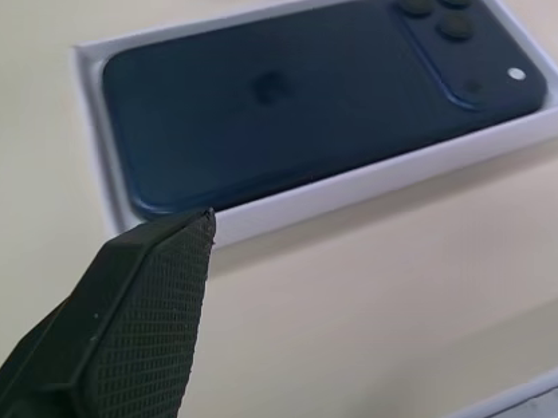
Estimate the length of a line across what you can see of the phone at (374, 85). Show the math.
True size ~ 16.5 cm
Endpoints: (115, 142), (525, 53)
Apparent size = sqrt((525 - 115)**2 + (142 - 53)**2) = 420 px
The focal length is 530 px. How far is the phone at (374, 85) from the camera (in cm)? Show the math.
Distance from the camera = focal length * true size / apparent size = 530 * 16.5 / 420 = 20.8 cm
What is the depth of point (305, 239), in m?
0.17
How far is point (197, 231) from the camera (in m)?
0.09
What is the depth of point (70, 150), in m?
0.19
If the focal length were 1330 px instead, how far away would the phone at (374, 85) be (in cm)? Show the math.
Distance from the camera = focal length * true size / apparent size = 1330 * 16.5 / 420 = 52.2 cm
